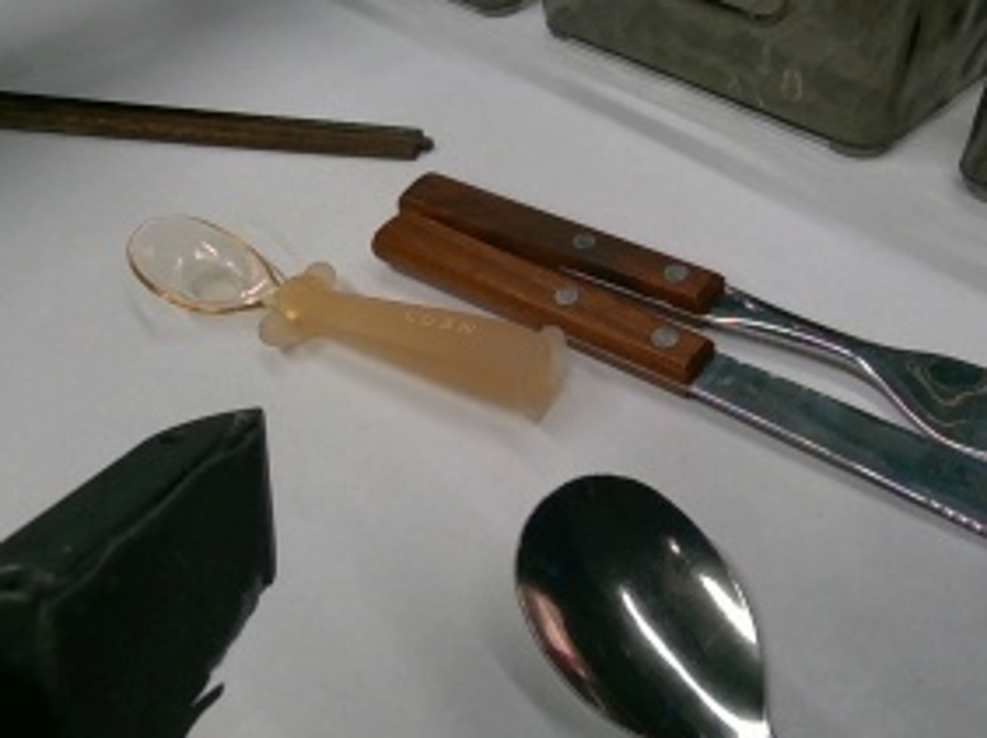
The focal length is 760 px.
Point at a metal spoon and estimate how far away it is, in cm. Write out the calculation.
Pixel: (649, 617)
Opposite edges: (605, 715), (743, 597)
Size in pixels = √((743 − 605)² + (715 − 597)²) = 182 px
True size ≈ 3.1 cm
Depth = focal length × true size / size in pixels = 760 × 3.1 / 182 = 12.9 cm
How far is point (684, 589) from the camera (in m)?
0.13
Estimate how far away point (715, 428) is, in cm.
16.3
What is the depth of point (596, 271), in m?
0.19
